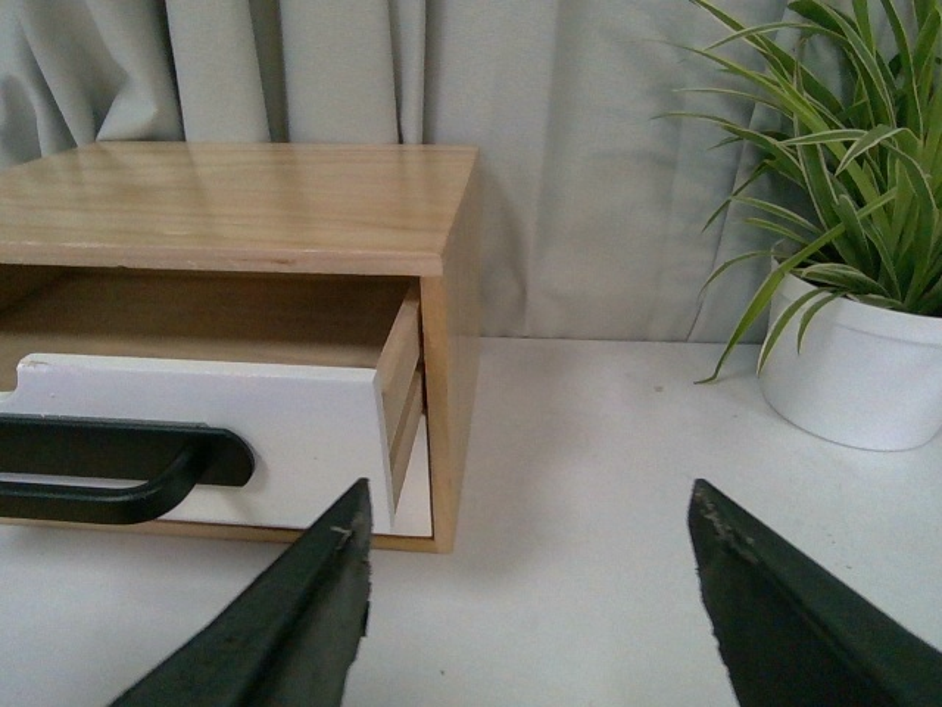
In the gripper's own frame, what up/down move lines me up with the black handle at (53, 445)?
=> 0.074 m down
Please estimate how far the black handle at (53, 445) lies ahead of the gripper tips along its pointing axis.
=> 0.105 m
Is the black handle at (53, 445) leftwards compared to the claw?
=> Yes
